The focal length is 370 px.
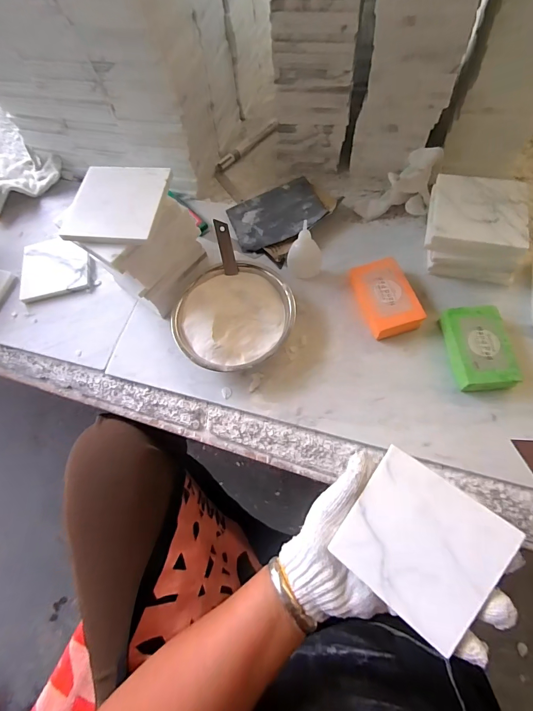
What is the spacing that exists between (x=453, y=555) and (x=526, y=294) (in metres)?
0.347

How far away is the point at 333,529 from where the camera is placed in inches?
12.46

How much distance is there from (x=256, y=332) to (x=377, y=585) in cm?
27.3

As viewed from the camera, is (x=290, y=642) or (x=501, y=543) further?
(x=290, y=642)

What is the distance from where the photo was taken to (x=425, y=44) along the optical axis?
382mm

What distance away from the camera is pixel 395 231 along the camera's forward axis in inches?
20.92

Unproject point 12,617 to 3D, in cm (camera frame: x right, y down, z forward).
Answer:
(-77.7, 78.9, 118.8)

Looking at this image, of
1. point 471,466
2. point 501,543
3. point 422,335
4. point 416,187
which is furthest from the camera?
point 416,187

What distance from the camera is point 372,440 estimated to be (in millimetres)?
419

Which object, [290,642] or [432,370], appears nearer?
[290,642]

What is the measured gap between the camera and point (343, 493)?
0.314 meters

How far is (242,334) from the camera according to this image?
0.449 metres

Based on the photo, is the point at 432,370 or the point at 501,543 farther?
the point at 432,370

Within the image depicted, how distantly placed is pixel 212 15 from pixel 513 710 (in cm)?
164.0

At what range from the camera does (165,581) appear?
405 millimetres

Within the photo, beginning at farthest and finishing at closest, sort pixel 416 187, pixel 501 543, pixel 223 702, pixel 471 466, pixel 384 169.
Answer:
1. pixel 384 169
2. pixel 416 187
3. pixel 471 466
4. pixel 223 702
5. pixel 501 543

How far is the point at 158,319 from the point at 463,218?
40.4 centimetres

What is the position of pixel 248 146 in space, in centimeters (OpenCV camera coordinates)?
(-3.2, -37.5, 62.2)

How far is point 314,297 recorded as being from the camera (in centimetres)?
49.5

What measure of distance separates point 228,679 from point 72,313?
1.506ft

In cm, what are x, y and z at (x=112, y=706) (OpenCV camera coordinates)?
(-11.5, 25.8, 29.6)

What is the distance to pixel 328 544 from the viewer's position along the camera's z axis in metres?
0.316

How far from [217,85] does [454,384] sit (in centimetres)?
55.0
